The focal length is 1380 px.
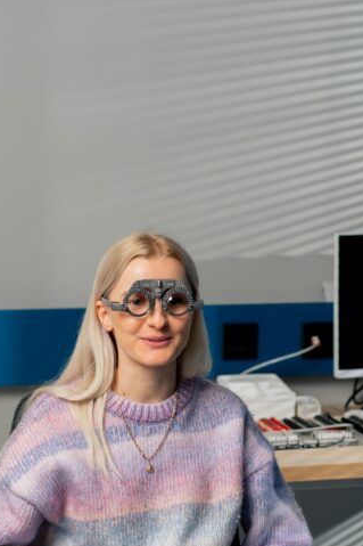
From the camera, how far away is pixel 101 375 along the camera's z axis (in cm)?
245

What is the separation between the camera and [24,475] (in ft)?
7.72

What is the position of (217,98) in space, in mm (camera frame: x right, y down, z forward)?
(92, -435, 3492)

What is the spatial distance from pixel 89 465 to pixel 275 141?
1.40 m

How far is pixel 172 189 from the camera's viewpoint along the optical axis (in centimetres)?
347

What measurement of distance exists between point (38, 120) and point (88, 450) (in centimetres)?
120

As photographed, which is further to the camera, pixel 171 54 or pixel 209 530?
pixel 171 54

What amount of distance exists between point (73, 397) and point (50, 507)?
20cm

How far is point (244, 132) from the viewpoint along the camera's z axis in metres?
3.52

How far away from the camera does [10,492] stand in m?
2.35

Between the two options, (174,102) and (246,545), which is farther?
(174,102)

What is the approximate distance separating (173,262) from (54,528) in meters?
0.51

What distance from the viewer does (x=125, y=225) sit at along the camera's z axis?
11.4ft

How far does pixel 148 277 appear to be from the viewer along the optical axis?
2.41m

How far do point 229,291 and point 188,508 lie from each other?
4.00 feet

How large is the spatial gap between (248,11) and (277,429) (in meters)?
1.06

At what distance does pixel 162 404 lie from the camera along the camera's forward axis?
8.06 feet

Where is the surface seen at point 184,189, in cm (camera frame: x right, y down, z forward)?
(1, -21, 348)

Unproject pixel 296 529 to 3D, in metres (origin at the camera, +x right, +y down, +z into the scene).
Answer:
(0.21, 0.46, 2.47)

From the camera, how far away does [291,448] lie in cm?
309
